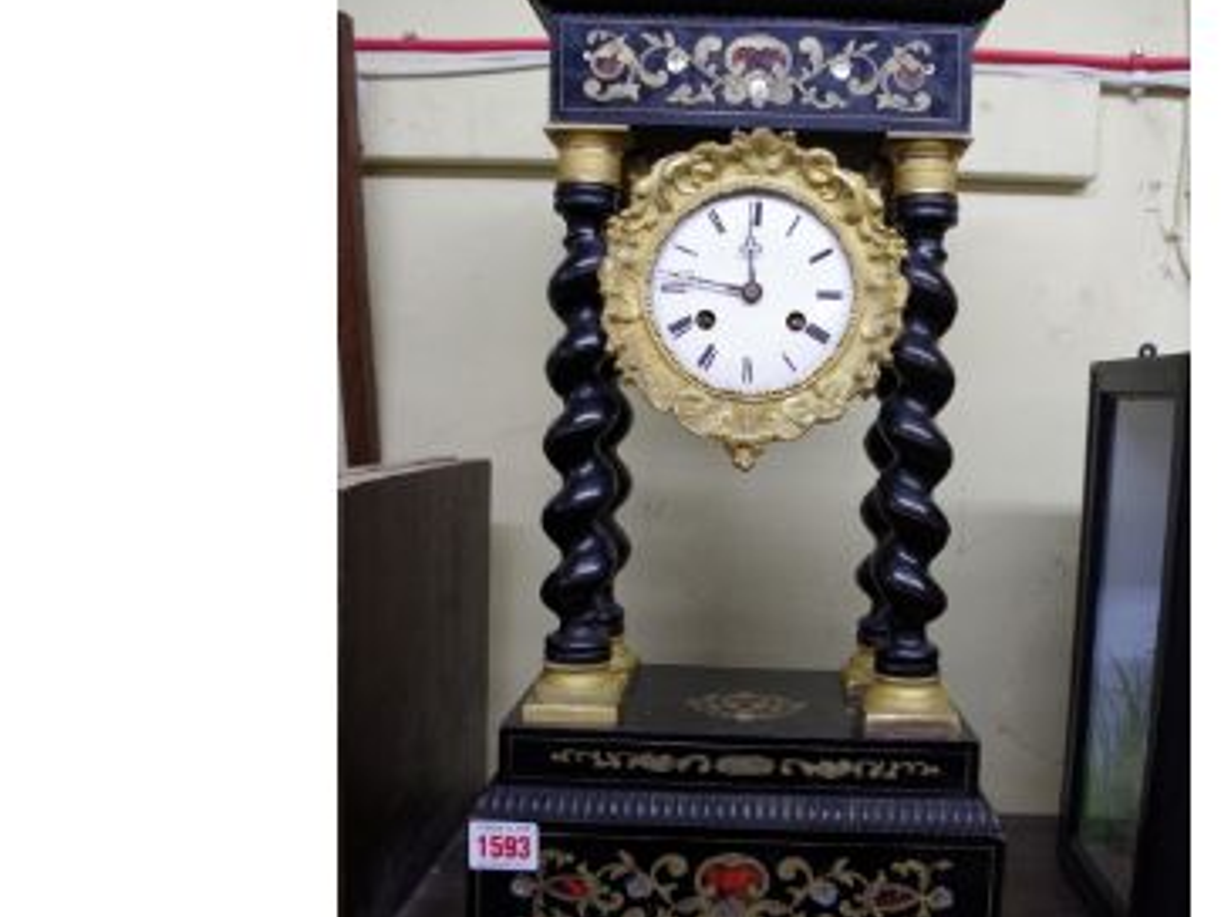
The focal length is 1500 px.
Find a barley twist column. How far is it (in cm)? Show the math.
Pixel: (585, 450)
Edge pixels: (578, 719), (585, 126)
Apparent span = sqrt((585 - 578)^2 + (719 - 126)^2) = 593 px
True span ≈ 26.4 cm
Depth = focal length * true span / apparent span = 1500 * 26.4 / 593 = 66.8 cm
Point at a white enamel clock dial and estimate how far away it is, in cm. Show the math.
Pixel: (750, 294)
Edge pixels: (656, 261), (848, 325)
Apparent span = sqrt((848 - 656)^2 + (325 - 261)^2) = 202 px
True span ≈ 8.9 cm
Depth = focal length * true span / apparent span = 1500 * 8.9 / 202 = 66.1 cm
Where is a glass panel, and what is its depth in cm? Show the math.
Pixel: (1124, 635)
Edge pixels: (1124, 911), (1145, 399)
Apparent span = sqrt((1145 - 1124)^2 + (911 - 399)^2) = 512 px
True span ≈ 24.8 cm
Depth = focal length * true span / apparent span = 1500 * 24.8 / 512 = 72.7 cm
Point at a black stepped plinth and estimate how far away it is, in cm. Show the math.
Pixel: (740, 837)
Edge pixels: (477, 817), (1003, 844)
Apparent span = sqrt((1003 - 477)^2 + (844 - 817)^2) = 527 px
True span ≈ 22.5 cm
Depth = focal length * true span / apparent span = 1500 * 22.5 / 527 = 64.0 cm
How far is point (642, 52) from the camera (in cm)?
65.5
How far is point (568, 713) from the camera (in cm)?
65.8
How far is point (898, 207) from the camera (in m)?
0.666
